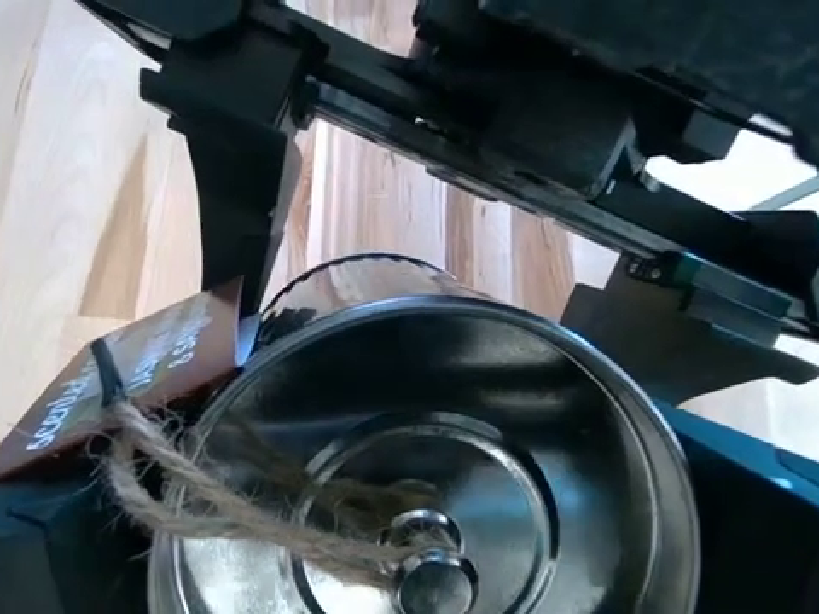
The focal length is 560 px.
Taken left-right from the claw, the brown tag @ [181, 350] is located 0.04 meters left.
